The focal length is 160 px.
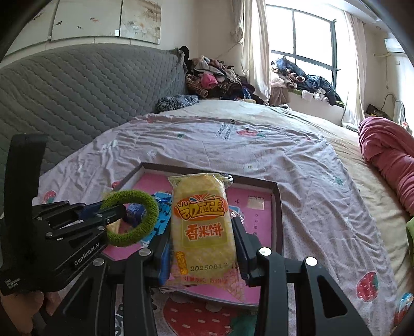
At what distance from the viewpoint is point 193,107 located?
108.0 cm

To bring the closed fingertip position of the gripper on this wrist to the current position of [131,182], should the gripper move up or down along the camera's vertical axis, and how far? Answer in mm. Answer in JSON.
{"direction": "up", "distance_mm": 33}

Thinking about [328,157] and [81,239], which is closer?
[81,239]

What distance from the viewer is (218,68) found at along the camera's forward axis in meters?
1.540

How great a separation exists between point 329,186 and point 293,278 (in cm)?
36.7

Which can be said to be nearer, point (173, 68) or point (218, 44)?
point (173, 68)

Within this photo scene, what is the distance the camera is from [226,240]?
0.288 feet

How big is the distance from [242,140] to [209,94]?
4.099 ft

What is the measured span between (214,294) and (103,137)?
2.233 ft

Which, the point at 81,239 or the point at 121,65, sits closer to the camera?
the point at 81,239

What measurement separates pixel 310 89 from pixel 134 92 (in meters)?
2.495

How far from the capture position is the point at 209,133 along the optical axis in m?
0.558

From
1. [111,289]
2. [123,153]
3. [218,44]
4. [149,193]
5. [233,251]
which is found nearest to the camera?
[111,289]

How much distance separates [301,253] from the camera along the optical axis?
0.636 feet

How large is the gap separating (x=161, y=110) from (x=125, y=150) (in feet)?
2.313

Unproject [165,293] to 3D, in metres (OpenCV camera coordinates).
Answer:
(-0.051, 0.143, 0.162)

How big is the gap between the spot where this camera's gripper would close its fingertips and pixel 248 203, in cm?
17.4

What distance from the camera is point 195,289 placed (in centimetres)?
16.6

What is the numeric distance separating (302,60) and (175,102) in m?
2.839

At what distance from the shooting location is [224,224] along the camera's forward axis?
0.095 meters

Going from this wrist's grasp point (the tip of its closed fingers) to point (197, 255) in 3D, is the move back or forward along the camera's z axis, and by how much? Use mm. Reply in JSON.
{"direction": "back", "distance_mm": 46}

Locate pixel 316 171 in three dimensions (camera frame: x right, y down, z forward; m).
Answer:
(0.306, -0.028, 0.362)

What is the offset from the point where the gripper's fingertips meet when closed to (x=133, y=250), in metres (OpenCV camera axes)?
(-0.111, 0.070, 0.079)

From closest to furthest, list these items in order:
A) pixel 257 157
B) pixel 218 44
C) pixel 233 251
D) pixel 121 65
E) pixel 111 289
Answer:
pixel 111 289 < pixel 233 251 < pixel 257 157 < pixel 121 65 < pixel 218 44

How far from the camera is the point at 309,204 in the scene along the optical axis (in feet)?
0.888

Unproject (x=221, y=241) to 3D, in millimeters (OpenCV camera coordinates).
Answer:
(9, 35, 88)

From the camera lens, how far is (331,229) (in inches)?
8.53
